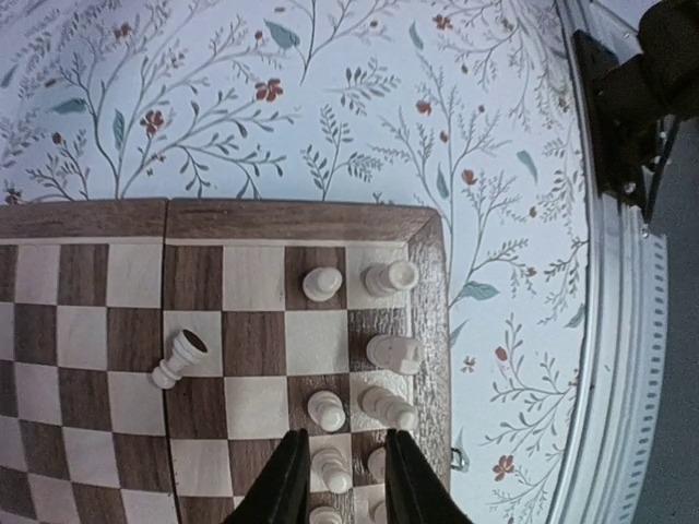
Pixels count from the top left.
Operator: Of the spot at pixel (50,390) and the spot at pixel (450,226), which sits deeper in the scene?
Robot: The spot at pixel (450,226).
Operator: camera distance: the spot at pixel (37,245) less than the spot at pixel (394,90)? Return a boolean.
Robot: True
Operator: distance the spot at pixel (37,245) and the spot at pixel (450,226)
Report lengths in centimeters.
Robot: Around 23.8 cm.
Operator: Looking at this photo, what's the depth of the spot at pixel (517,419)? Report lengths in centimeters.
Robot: Around 21.4 cm.
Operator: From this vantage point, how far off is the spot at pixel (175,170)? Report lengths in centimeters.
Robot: Around 19.4 cm.
